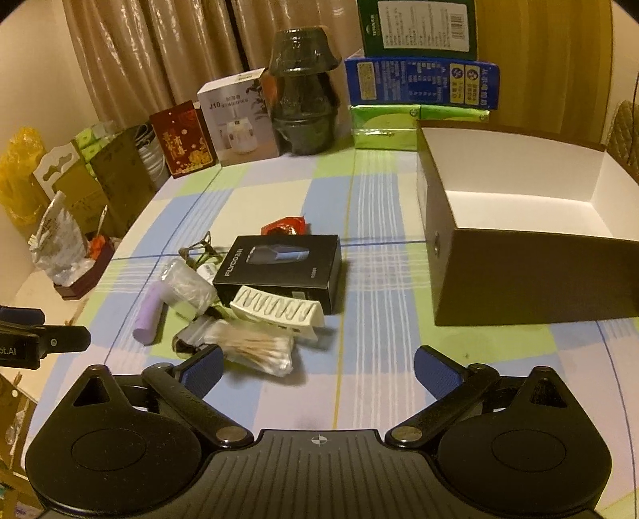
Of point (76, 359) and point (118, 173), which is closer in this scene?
point (76, 359)

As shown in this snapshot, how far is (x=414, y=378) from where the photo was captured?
0.241m

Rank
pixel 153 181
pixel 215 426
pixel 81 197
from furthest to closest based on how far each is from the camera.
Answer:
1. pixel 153 181
2. pixel 81 197
3. pixel 215 426

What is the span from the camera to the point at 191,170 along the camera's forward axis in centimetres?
59.9

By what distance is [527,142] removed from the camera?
1.049 feet

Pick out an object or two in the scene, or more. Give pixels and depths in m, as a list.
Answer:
- open brown box (519, 275): 0.205 m

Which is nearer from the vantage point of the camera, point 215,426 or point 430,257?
point 215,426

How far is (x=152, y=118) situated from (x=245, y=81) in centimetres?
21.1

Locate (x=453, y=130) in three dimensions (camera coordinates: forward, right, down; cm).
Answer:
(34.1, 18.3, -19.9)

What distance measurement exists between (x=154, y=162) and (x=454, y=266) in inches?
62.16

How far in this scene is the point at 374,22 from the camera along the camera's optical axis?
1.170 ft

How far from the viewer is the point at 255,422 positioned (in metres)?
0.234

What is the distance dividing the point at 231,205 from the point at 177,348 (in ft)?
0.968

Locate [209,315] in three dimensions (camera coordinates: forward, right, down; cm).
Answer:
(28.5, -10.9, 3.9)

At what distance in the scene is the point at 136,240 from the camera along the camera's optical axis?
1.539 feet

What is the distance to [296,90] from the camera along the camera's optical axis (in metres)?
0.464

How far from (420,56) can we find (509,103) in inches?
14.77

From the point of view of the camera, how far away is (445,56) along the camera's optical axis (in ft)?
1.229
